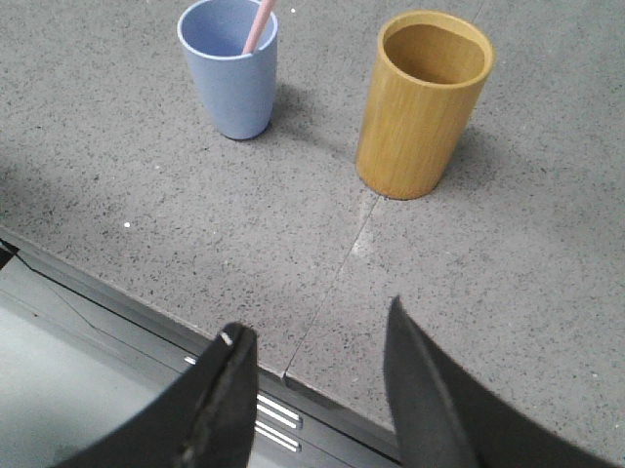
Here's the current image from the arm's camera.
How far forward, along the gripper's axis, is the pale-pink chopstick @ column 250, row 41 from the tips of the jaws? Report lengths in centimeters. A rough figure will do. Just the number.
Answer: 28
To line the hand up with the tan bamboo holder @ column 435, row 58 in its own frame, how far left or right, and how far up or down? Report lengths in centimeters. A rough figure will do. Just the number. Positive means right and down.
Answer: (9, -6)
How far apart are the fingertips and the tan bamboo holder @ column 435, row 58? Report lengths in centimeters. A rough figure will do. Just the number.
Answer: 32
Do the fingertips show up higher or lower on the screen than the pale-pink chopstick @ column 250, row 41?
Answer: lower
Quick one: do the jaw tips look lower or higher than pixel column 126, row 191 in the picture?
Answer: lower
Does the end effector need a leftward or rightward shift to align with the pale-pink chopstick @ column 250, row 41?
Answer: left
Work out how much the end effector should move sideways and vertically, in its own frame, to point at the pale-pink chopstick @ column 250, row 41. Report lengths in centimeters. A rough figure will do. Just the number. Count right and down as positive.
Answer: (-5, -7)
